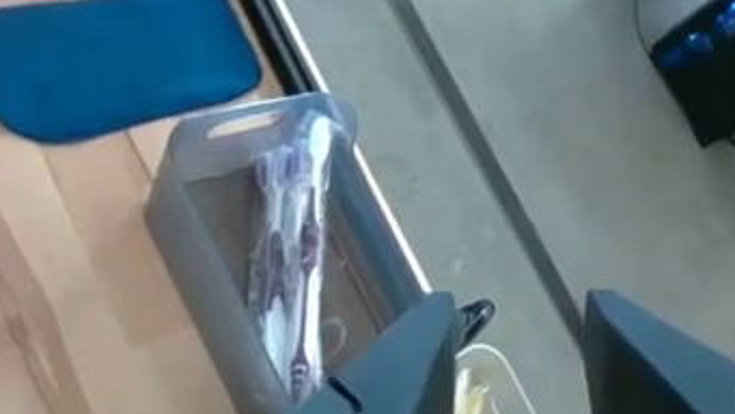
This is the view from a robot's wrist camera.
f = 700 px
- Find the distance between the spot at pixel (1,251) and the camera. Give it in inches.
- roughly 16.8in
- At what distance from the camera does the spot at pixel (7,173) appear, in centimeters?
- roughly 44.7cm
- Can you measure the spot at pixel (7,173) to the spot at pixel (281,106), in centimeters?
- roughly 16.4cm
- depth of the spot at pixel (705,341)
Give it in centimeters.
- roughly 209.2cm
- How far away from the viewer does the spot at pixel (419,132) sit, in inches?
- roughly 71.9in
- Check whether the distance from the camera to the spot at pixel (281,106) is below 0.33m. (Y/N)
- N
